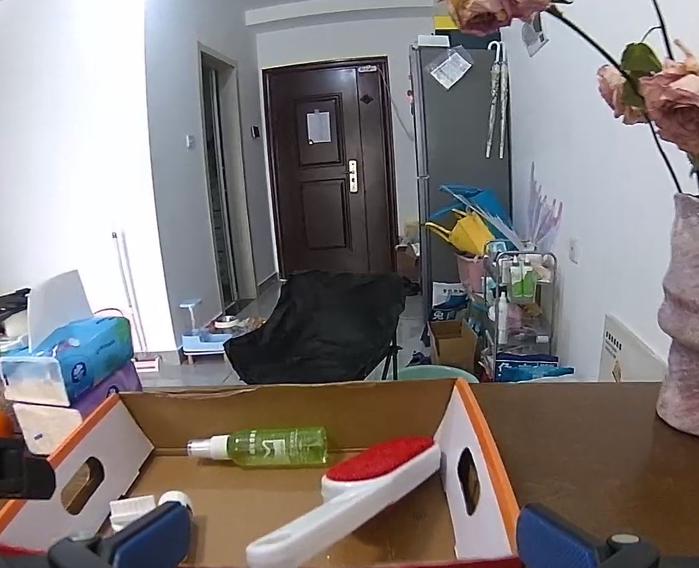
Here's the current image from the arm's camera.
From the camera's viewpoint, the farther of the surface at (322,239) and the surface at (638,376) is the surface at (322,239).
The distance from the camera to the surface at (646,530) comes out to 0.30 m.
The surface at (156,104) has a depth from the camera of 2.70 m.
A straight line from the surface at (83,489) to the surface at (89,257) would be 2.81 m long.
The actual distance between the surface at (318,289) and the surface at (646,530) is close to 1.58 m.
